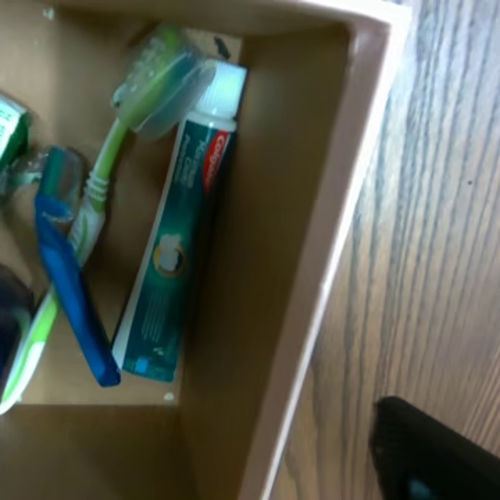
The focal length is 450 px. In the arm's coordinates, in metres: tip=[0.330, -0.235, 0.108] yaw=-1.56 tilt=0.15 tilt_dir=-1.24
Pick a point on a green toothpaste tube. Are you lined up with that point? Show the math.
Green toothpaste tube: at (159, 306)
Where the gripper would land: (151, 239)
Error right in the image ≈ 0.003 m
Error up in the image ≈ -0.030 m
Image right, in the arm's axes = (cos(yaw), sin(yaw)) = (cos(-1.56), sin(-1.56)) = (0.011, -1.000)
Image up, in the arm's axes = (-sin(yaw), cos(yaw)) = (1.000, 0.011)
Move = error right · image right + error up · image up = 0.003 · (0.011, -1.000) + (-0.030) · (1.000, 0.011) = (-0.030, -0.003) m
New position = tip + move = (0.330, -0.235) + (-0.030, -0.003) = (0.300, -0.238) m
Length of the move = √((-0.030)² + (-0.003)²) = 0.030 m
Lined up (within 0.02 m)? 0.030 ≥ 0.02, so no
